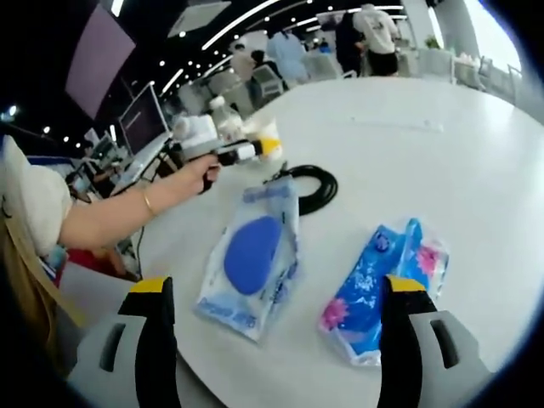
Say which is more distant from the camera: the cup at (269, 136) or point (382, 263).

cup at (269, 136)

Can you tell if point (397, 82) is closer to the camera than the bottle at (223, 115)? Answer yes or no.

No.

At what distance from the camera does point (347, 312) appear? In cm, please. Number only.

13.1

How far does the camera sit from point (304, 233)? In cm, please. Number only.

23.1

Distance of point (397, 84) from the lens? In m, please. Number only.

0.505

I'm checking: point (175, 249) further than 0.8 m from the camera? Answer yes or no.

No.

